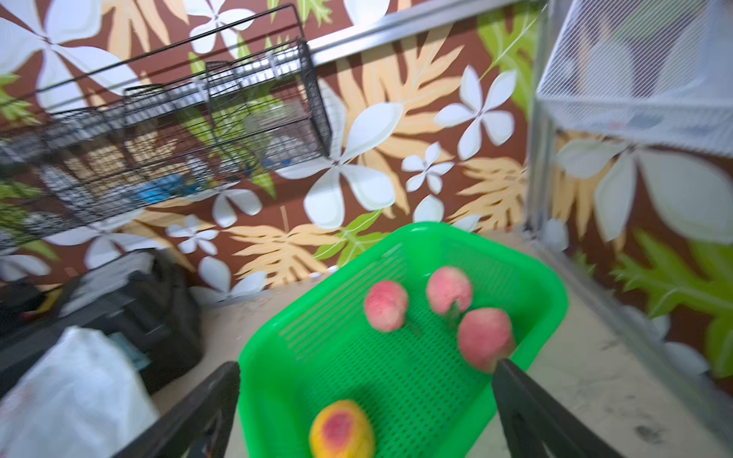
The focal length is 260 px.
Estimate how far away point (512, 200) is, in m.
0.55
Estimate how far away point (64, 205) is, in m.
0.48
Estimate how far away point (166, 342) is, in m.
0.42
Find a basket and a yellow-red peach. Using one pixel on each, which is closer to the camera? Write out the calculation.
Basket: at (436, 230), depth ~ 44.2 cm
Yellow-red peach: at (343, 430), depth ~ 26.7 cm
Compare the depths: 26.7 < 44.2
Answer: yellow-red peach
